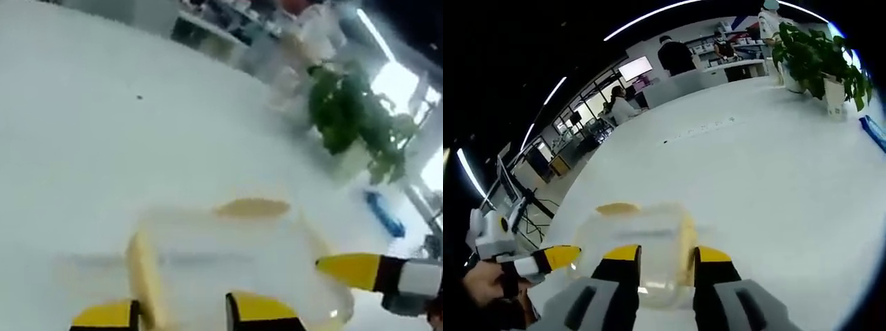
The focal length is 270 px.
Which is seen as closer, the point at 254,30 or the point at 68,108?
the point at 68,108

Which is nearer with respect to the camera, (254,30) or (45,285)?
(45,285)

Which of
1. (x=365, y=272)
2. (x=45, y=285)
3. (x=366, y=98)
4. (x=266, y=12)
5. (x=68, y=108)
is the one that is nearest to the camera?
(x=45, y=285)

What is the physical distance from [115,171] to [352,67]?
68.8 cm

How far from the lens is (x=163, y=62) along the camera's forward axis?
651mm

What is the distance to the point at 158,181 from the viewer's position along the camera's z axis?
27.9cm

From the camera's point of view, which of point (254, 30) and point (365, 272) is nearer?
point (365, 272)

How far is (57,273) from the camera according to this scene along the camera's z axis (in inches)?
5.71

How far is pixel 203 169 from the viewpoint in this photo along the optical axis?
34.8 centimetres

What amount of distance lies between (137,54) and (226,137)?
33.4cm

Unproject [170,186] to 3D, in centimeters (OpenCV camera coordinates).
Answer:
(-5.4, 2.3, 28.4)

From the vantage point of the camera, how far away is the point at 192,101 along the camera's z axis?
0.520 metres

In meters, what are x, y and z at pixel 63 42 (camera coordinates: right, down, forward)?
(-0.315, -0.263, 0.443)

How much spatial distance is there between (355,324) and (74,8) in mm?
1091

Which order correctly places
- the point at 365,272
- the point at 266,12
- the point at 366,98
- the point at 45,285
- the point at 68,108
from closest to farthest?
the point at 45,285 → the point at 365,272 → the point at 68,108 → the point at 366,98 → the point at 266,12

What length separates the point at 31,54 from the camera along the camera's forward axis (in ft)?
1.119

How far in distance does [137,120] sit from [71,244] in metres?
0.221

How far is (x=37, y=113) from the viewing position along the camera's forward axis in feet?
0.813

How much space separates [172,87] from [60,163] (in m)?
0.350

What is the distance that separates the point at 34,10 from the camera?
541 millimetres

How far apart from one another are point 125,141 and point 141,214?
0.357ft

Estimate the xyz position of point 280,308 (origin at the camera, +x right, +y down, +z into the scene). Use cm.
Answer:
(2.4, 5.4, 9.0)

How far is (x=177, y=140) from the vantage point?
1.209 feet
